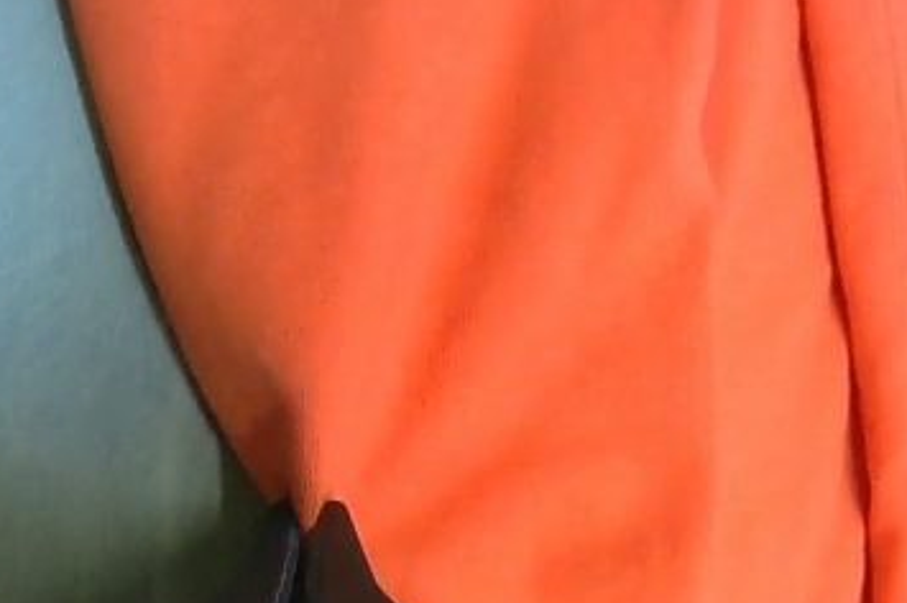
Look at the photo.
Would a 2.8 centimetres advance of the TCP along its approach vector fall short of the cloth at (576, 131)? Reply YES or NO.
YES

How far is the cloth at (576, 131) laterally from where the fingertips are? Round it. Say it as you would aloud.
right: four centimetres

